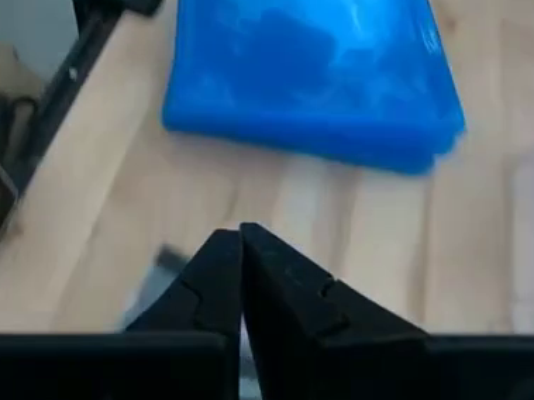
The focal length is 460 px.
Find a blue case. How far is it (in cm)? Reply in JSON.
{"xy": [310, 75], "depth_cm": 27.1}
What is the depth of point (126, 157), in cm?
27.6
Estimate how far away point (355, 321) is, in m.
0.062
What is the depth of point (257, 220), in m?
0.269
